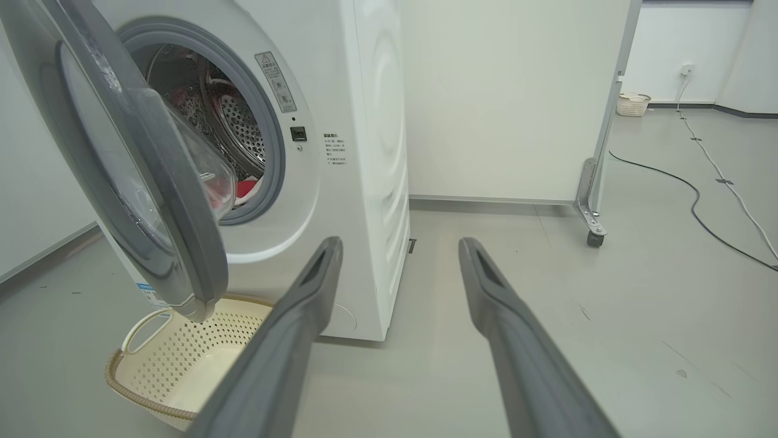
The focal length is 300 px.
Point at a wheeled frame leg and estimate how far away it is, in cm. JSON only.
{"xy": [595, 238], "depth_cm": 89.4}
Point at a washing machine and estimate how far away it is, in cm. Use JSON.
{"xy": [220, 102], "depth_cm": 68.8}
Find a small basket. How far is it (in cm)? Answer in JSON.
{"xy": [166, 375], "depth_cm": 55.6}
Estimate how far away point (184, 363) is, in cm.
59.5
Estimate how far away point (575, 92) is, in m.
0.82
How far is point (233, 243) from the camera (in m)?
0.56
